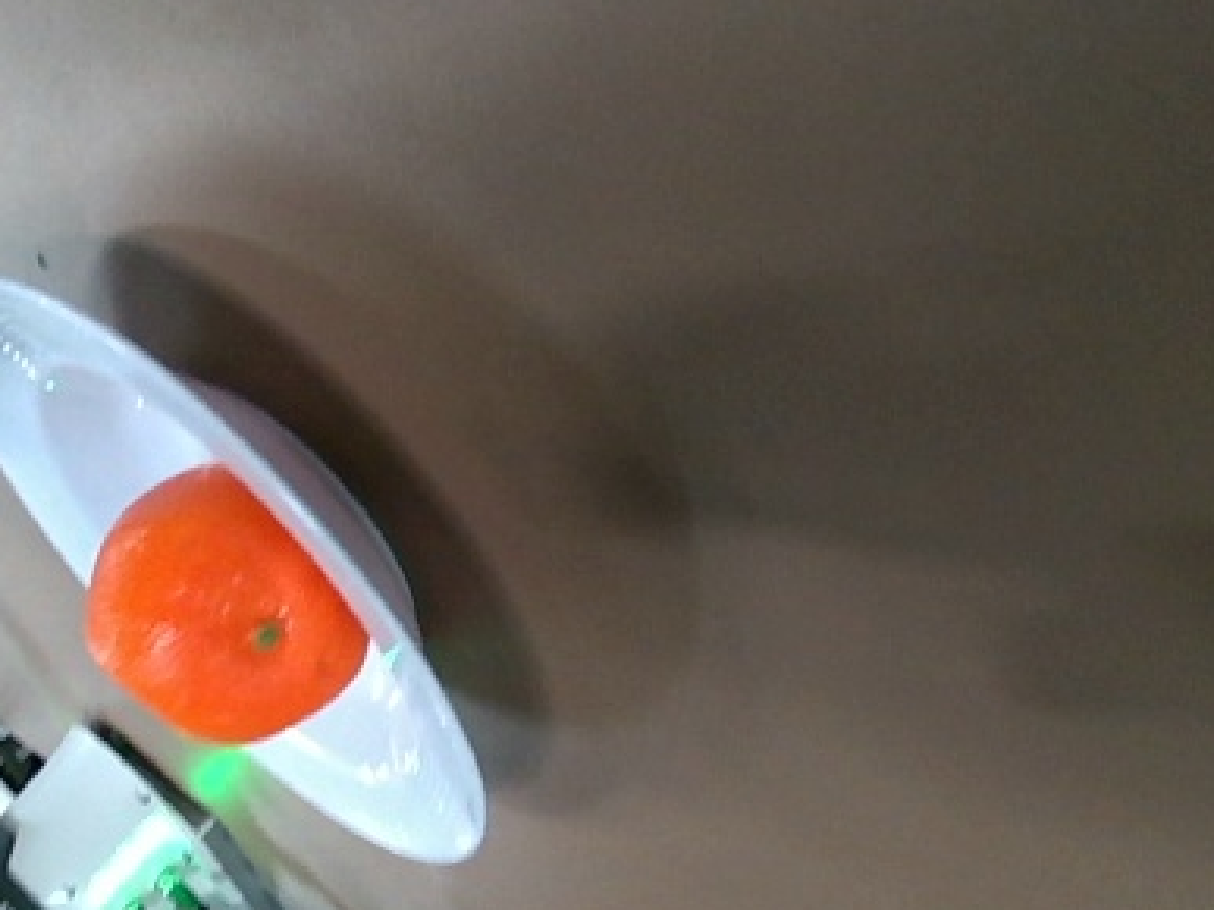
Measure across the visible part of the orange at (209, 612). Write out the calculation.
Physical size ~ 7.0 cm
Endpoints: (118, 521), (311, 714)
Apparent size = sqrt((311 - 118)**2 + (714 - 521)**2) = 273 px
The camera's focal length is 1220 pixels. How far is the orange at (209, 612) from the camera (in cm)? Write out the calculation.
Depth = focal length * physical size / apparent size = 1220 * 7.0 / 273 = 31.3 cm
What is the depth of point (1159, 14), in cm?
12.6
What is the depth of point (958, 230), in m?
0.157
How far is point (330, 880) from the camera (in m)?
0.699
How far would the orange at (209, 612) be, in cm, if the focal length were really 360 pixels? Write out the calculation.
Depth = focal length * physical size / apparent size = 360 * 7.0 / 273 = 9.2 cm
